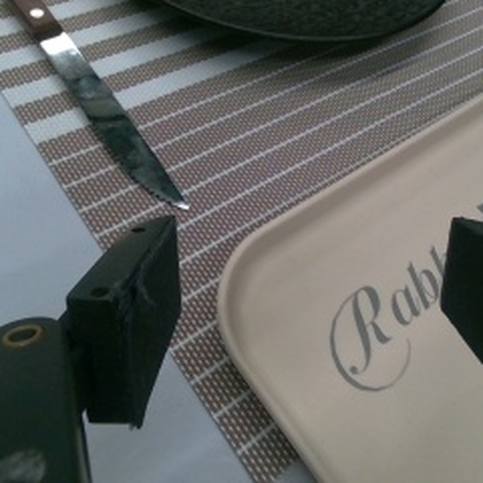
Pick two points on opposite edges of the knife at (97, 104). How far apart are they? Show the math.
True span ≈ 1.4 cm
Endpoints: (84, 113), (111, 95)
Apparent span = √((111 - 84)² + (113 - 95)²) = 32 px
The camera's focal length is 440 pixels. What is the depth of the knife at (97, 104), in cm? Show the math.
Depth = focal length × true span / apparent span = 440 × 1.4 / 32 = 19.2 cm
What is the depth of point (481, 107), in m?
0.210
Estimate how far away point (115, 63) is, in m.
0.204
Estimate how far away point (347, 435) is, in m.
0.137
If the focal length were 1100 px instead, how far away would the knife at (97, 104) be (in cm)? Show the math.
Depth = focal length × true span / apparent span = 1100 × 1.4 / 32 = 48.1 cm
